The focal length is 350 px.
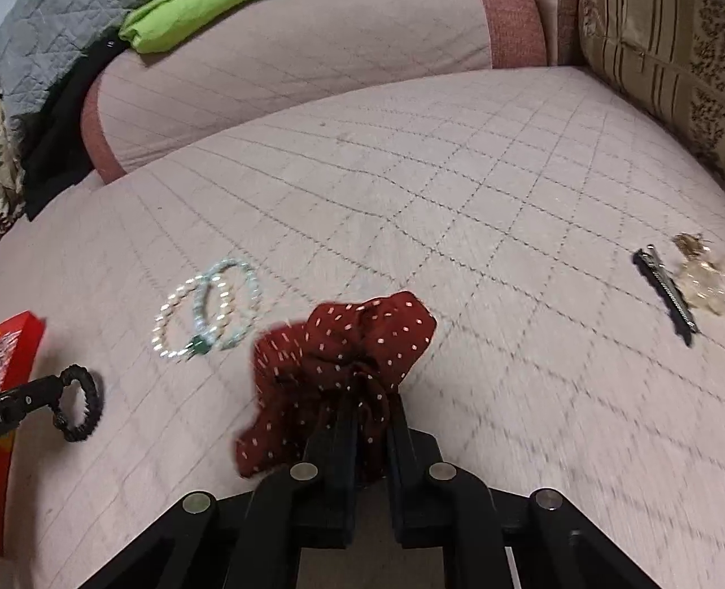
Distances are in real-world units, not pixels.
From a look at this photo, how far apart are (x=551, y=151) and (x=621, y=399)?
0.672ft

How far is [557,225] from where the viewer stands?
18.9 centimetres

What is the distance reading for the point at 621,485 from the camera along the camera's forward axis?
0.096 metres

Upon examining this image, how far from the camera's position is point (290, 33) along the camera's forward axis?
0.366m

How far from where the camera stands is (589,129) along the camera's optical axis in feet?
0.818

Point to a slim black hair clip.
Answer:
(665, 296)

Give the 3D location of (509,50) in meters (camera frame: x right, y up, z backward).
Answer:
(0.207, 0.351, -0.371)

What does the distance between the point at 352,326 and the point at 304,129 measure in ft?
0.970

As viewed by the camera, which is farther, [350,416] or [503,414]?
[503,414]

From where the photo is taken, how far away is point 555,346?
14.5 cm

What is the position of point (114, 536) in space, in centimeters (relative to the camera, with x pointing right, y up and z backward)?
(-14.7, -13.9, -12.5)

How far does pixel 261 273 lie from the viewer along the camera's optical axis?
221mm

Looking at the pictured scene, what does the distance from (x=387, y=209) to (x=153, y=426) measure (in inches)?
8.04

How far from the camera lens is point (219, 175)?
1.056ft

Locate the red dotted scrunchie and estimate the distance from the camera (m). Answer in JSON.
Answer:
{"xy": [337, 341], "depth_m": 0.122}

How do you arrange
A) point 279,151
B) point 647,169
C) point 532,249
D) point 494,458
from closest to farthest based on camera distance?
point 494,458, point 532,249, point 647,169, point 279,151

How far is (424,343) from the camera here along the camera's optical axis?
4.97 inches

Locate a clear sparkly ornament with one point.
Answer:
(707, 276)

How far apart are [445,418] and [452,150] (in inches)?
8.19

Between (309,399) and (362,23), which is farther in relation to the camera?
(362,23)
